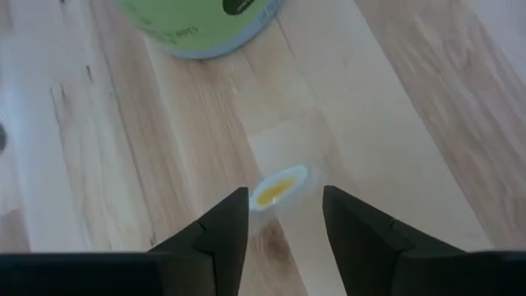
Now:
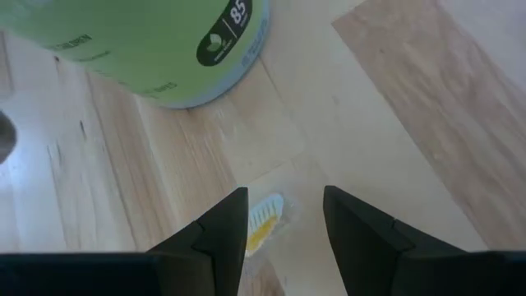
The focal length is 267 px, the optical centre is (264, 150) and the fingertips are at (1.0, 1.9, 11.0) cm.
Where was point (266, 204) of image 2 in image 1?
[276, 166]
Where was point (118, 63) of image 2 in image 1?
out of view
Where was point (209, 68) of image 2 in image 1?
[230, 18]
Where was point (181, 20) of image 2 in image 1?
out of view
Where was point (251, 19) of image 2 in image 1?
out of view
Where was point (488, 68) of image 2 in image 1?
[485, 43]
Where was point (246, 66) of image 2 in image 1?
[263, 22]
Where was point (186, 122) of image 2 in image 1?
[199, 74]
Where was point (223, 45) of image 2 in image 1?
out of view
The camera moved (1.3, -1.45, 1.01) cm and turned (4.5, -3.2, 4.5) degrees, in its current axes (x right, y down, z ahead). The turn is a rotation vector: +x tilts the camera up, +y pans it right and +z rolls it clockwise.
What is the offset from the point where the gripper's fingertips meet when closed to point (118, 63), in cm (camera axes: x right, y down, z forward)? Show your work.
Match in image 1: out of view, so can't triangulate
Depth by eye ≈ 10.7 cm
Right of the camera = (x - centre x) · depth / focal length = (118 - 264) · 10.7 / 267 = -5.9 cm
Down from the camera = (y - centre y) · depth / focal length = (63 - 150) · 10.7 / 267 = -3.5 cm
Offset = (right, down, depth) - fingertips = (-5.9, -3.5, 10.7) - (1.0, 1.9, 11.0) = (-6.9, -5.4, -0.3) cm
Between the fingers? no
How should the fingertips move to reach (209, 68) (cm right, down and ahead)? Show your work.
Match in image 1: (230, 18)
Lens distortion: small
Corrected for the turn = (230, 18) rotated by (-4.5, 3.2, -4.5) degrees = (237, 46)
Disparity in x = 237 - 209 = 28 px
Pixels from centre = 237 - 264 = -27 px
Depth = (focal length · move right - pixels from centre · move ahead) / disparity = (267 · 1.3 - (-27) · 1.01) / 28 = (347.1 - (-27.27)) / 28 = 374.37 / 28 = 13.4 cm
Right of the camera = (x - centre x) · depth / focal length = (209 - 264) · 13.4 / 267 = -2.8 cm
Down from the camera = (y - centre y) · depth / focal length = (68 - 150) · 13.4 / 267 = -4.1 cm
Offset = (right, down, depth) - fingertips = (-2.8, -4.1, 13.4) - (1.0, 1.9, 11.0) = (-3.8, -6.0, 2.4) cm
Between the fingers? no
